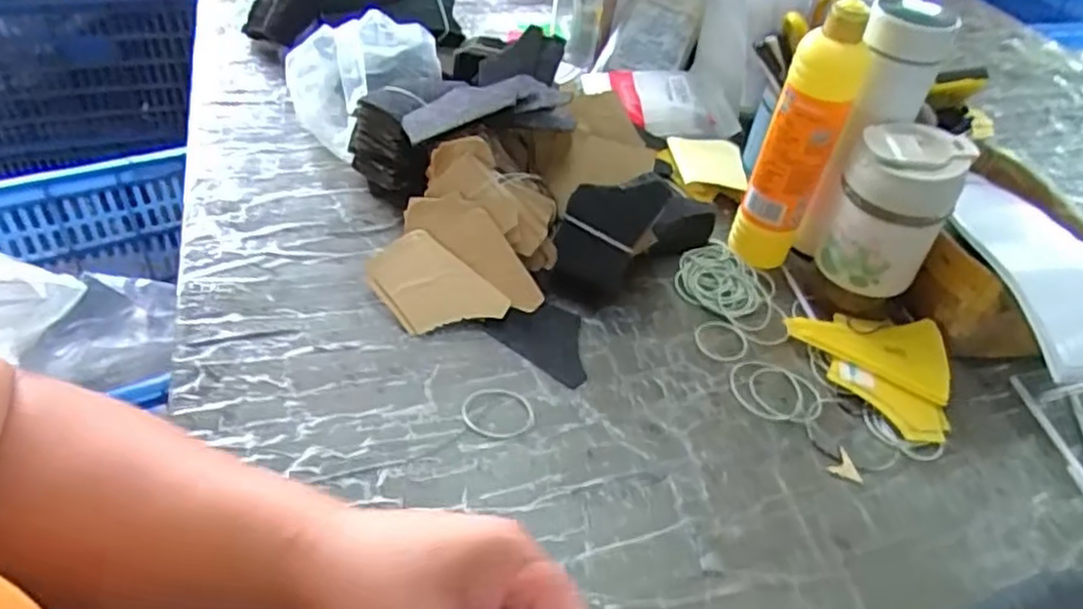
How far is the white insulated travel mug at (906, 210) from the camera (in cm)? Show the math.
Edges: (927, 125), (853, 293)
Actual span ≈ 14.5 cm
Span in pixels = √((927 - 853)² + (293 - 125)²) = 184 px
Focal length ≈ 720 px
Depth = focal length × actual span / span in pixels = 720 × 14.5 / 184 = 56.7 cm
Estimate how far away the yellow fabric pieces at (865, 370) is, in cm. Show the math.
Edges: (786, 333), (941, 333)
Actual span ≈ 12.0 cm
Span in pixels = 941 - 786 = 155 px
Depth = focal length × actual span / span in pixels = 720 × 12.0 / 155 = 55.7 cm
